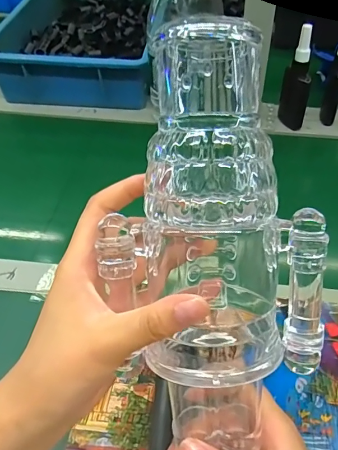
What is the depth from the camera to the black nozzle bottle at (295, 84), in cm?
61.7
